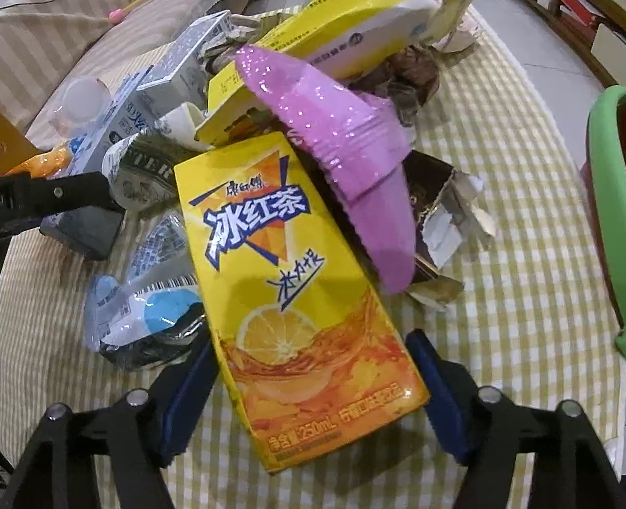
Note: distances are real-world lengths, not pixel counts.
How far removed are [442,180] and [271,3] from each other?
1.856 metres

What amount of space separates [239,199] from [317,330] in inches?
2.19

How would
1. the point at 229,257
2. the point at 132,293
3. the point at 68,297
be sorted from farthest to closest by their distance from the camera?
the point at 68,297 → the point at 132,293 → the point at 229,257

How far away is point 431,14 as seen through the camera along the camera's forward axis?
82 millimetres

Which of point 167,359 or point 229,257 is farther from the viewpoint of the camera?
point 167,359

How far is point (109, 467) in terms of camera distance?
4.58 inches

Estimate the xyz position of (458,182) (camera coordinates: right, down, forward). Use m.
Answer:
(0.060, -0.030, 0.115)

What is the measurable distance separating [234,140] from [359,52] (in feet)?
0.215

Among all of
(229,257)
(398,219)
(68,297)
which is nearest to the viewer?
(398,219)

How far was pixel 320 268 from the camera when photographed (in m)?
0.101

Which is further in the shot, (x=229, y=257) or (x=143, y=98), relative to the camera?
(x=143, y=98)

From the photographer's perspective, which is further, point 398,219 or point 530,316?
point 530,316

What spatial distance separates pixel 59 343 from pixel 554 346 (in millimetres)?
295

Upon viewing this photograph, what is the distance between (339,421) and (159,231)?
121 mm

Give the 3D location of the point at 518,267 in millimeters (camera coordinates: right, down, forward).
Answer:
(97, 6, 122)

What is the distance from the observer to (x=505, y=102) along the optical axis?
163mm

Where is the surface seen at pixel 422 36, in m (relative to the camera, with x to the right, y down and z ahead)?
(0.045, -0.091, 0.099)

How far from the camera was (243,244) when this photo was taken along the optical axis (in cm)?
10.2

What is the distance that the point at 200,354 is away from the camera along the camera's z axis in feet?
0.299

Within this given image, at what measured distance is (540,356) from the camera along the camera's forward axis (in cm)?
10.3

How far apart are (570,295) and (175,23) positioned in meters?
0.894

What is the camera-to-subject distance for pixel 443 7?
0.281ft

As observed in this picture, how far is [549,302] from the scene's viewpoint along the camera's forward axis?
11.1cm
